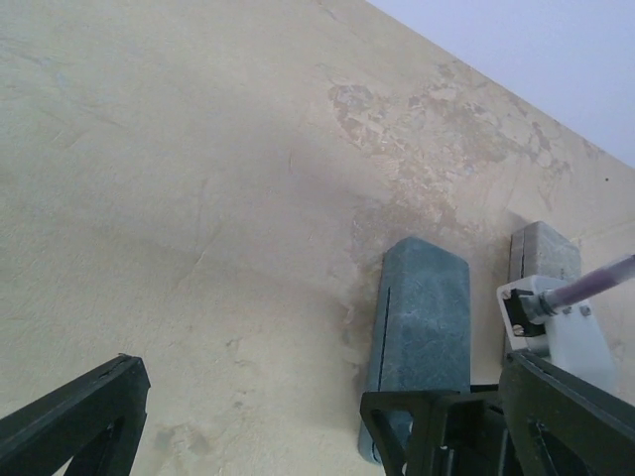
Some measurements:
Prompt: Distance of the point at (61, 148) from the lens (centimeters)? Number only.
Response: 23.7

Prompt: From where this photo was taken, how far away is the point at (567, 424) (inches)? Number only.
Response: 2.8

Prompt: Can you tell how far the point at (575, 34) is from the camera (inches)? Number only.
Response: 18.4

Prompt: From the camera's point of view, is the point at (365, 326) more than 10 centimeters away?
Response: Yes

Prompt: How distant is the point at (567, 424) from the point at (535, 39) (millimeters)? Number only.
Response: 545

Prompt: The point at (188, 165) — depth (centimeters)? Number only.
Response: 27.2

